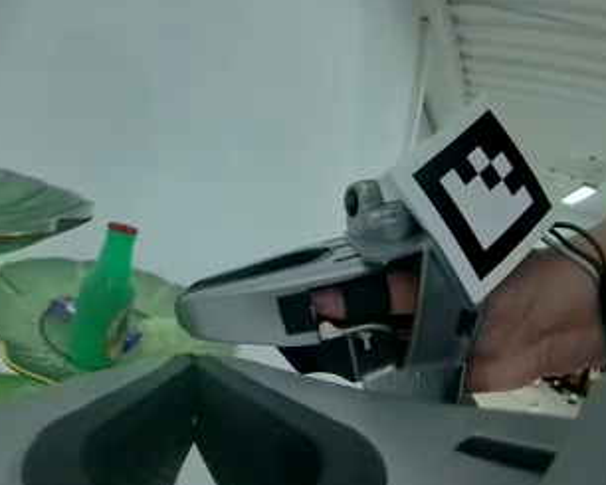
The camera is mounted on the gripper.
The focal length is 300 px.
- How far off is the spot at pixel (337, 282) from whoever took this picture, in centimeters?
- 14.0 cm
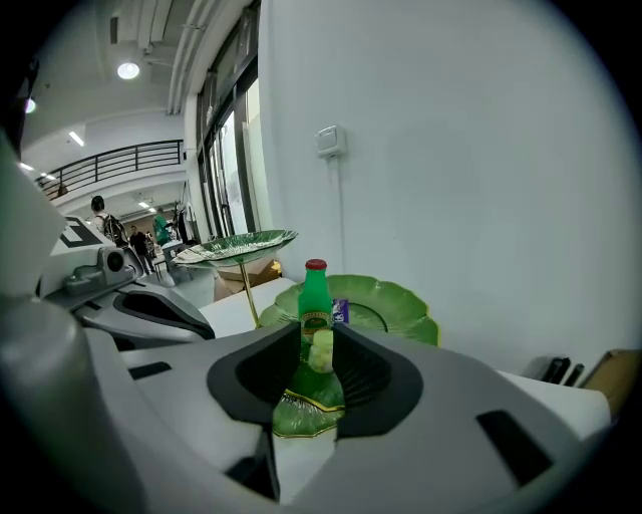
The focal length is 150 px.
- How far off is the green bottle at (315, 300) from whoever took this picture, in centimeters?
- 14.3 cm
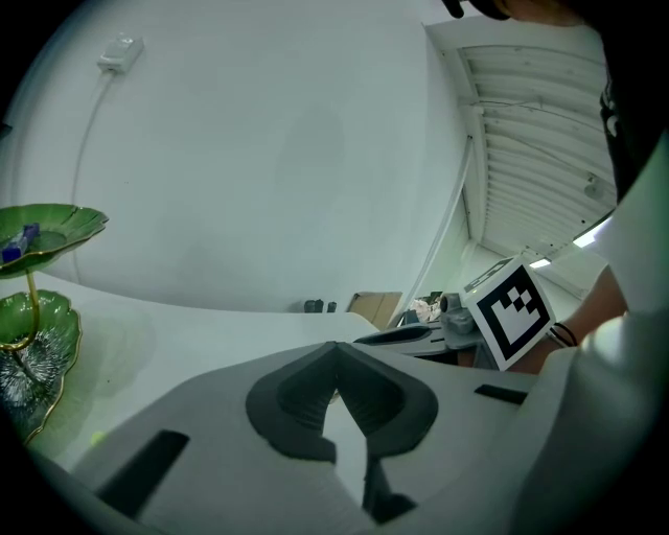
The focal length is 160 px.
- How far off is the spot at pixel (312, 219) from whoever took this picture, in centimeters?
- 49.2 cm
